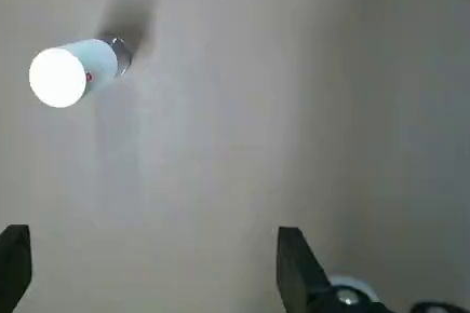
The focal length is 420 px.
How far are the fingers' ends from the oil pot at <70, 70>?
28.4 cm

